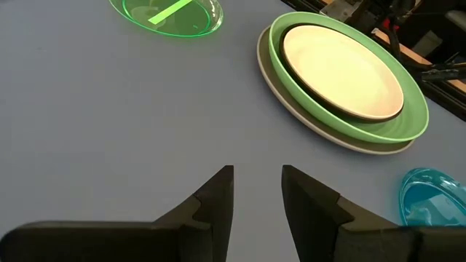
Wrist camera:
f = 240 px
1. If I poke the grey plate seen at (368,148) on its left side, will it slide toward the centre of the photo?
no
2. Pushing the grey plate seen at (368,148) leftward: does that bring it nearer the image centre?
yes
